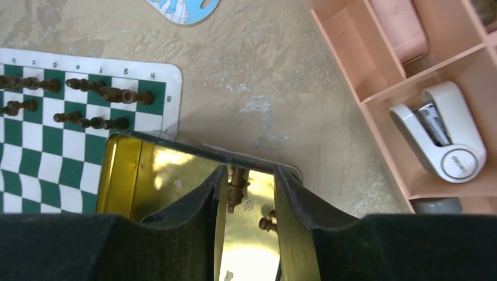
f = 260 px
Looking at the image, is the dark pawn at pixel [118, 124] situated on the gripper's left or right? Left.
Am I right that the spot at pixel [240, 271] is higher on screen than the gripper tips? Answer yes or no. No.
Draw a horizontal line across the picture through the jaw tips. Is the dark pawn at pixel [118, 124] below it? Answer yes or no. No.
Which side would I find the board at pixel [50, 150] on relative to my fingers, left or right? Left.
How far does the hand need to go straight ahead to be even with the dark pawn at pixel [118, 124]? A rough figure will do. 12cm.
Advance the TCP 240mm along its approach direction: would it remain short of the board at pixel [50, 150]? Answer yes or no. No.
